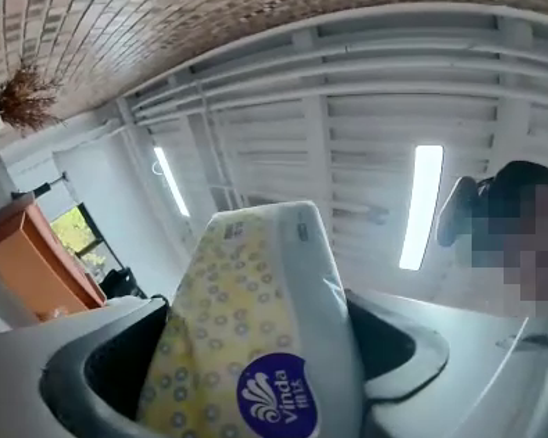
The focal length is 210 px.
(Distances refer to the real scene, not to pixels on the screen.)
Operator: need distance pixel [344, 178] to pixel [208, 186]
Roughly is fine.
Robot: 190 cm
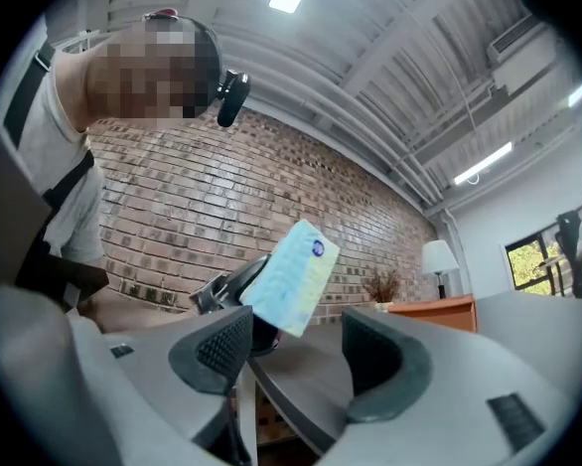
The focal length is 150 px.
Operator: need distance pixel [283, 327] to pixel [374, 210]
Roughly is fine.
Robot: 150 cm
